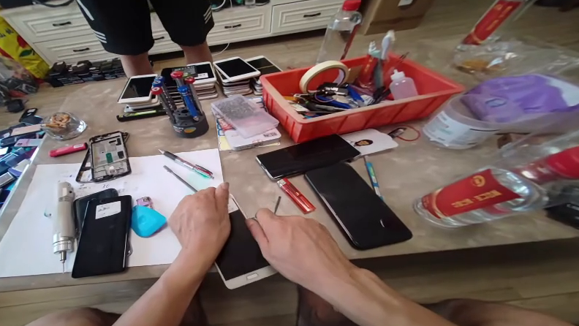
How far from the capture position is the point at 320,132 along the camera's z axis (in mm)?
454

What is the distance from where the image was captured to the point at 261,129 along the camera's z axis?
454 mm

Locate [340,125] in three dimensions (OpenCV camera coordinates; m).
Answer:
(0.086, -0.089, 0.460)

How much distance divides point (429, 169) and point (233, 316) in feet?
2.19

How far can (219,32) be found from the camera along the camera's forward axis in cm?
140.0

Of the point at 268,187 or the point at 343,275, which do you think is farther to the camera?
the point at 268,187

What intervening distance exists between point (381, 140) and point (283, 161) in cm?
18.0

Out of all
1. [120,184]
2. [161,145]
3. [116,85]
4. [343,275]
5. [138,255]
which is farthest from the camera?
[116,85]

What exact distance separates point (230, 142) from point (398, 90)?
1.174 ft

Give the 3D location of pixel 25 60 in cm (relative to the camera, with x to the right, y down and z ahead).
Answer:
(-160.3, -86.1, 101.6)

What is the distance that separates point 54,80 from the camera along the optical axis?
113.0cm

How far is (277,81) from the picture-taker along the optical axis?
514 mm

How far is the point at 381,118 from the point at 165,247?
0.47 meters

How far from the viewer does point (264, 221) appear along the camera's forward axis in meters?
0.28

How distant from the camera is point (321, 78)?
559 millimetres

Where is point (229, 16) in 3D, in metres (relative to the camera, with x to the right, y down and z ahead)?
(-0.349, -1.155, 1.336)

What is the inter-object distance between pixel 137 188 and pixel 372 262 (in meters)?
0.87

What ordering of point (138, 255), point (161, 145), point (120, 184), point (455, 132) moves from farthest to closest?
point (455, 132) → point (161, 145) → point (120, 184) → point (138, 255)

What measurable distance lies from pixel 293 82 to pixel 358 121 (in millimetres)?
190

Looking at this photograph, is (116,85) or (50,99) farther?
(50,99)

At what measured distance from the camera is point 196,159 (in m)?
0.40

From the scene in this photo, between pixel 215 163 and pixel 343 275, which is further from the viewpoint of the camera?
pixel 215 163

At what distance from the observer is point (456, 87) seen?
0.49 metres
